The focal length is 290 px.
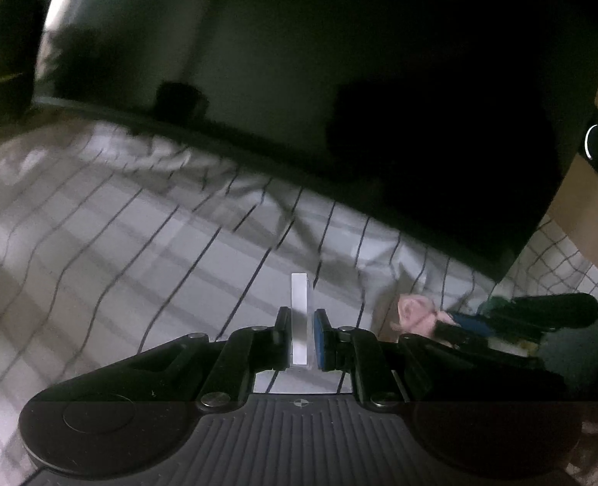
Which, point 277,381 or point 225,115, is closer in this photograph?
point 277,381

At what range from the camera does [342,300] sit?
0.790ft

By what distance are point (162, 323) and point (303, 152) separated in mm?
193

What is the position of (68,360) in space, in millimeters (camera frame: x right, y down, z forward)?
(-165, 83, 142)

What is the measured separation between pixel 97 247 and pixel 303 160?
20.3 cm

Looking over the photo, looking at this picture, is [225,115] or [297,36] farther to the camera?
[225,115]

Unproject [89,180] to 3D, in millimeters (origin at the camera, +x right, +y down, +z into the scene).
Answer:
(-216, -65, 233)

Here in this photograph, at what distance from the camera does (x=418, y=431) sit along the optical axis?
0.152ft

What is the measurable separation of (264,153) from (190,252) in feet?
0.39

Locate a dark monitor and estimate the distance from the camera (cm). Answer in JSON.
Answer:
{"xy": [376, 87], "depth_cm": 21.9}

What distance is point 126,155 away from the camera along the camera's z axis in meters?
0.31

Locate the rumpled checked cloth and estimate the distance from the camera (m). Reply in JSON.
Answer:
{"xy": [107, 242], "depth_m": 0.201}

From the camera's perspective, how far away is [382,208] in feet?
0.91

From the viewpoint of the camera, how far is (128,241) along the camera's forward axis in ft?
0.68

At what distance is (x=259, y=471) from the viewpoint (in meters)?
0.04

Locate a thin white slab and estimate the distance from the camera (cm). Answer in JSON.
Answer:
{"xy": [299, 318], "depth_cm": 11.9}

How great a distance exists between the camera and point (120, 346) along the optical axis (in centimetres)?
16.4

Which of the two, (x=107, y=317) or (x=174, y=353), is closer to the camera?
(x=174, y=353)

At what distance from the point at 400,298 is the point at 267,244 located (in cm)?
14.9

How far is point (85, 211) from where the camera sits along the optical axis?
0.21 meters
